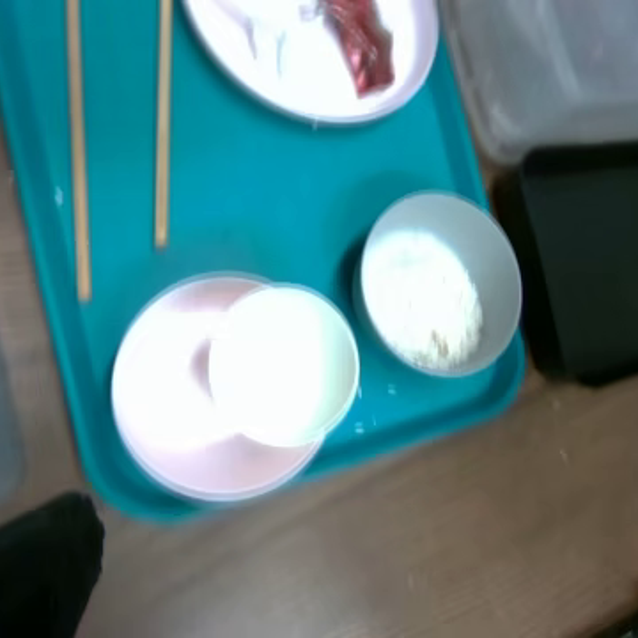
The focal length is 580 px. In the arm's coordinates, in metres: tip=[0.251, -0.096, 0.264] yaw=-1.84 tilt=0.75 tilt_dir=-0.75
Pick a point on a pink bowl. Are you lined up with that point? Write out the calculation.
Pink bowl: pixel (201, 459)
Where the gripper would land, going straight down: (197, 459)
Offset right in the image ≈ 0.002 m
Offset up in the image ≈ 0.000 m
Image right, in the arm's axes = (cos(yaw), sin(yaw)) = (cos(-1.84), sin(-1.84)) = (-0.266, -0.964)
Image up, in the arm's axes = (-sin(yaw), cos(yaw)) = (0.964, -0.266)
Move = offset right × image right + offset up × image up = 0.002 × (-0.266, -0.964) + 0.000 × (0.964, -0.266) = (-0.001, -0.002) m
New position = tip + move = (0.251, -0.096) + (-0.001, -0.002) = (0.250, -0.098) m
Distance to move = √((-0.001)² + (-0.002)²) = 0.002 m
Lined up (within 0.02 m)? 0.002 < 0.02, so yes
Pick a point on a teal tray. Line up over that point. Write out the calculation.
Teal tray: pixel (287, 185)
Where the gripper would land, going straight down: (197, 459)
Offset right in the image ≈ 0.049 m
Offset up in the image ≈ 0.180 m
Image right, in the arm's axes = (cos(yaw), sin(yaw)) = (cos(-1.84), sin(-1.84)) = (-0.266, -0.964)
Image up, in the arm's axes = (-sin(yaw), cos(yaw)) = (0.964, -0.266)
Move = offset right × image right + offset up × image up = 0.049 × (-0.266, -0.964) + 0.180 × (0.964, -0.266) = (0.160, -0.095) m
New position = tip + move = (0.251, -0.096) + (0.160, -0.095) = (0.411, -0.191) m
Distance to move = √(0.160² + (-0.095)²) = 0.186 m
Lined up to begin with (within 0.02 m)? 0.186 ≥ 0.02, so no
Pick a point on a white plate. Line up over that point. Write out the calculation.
White plate: pixel (295, 73)
Where the gripper would land, going straight down: (197, 459)
Offset right in the image ≈ 0.047 m
Offset up in the image ≈ 0.257 m
Image right, in the arm's axes = (cos(yaw), sin(yaw)) = (cos(-1.84), sin(-1.84)) = (-0.266, -0.964)
Image up, in the arm's axes = (-sin(yaw), cos(yaw)) = (0.964, -0.266)
Move = offset right × image right + offset up × image up = 0.047 × (-0.266, -0.964) + 0.257 × (0.964, -0.266) = (0.235, -0.114) m
New position = tip + move = (0.251, -0.096) + (0.235, -0.114) = (0.486, -0.210) m
Distance to move = √(0.235² + (-0.114)²) = 0.261 m
Lined up to begin with (within 0.02 m)? 0.261 ≥ 0.02, so no
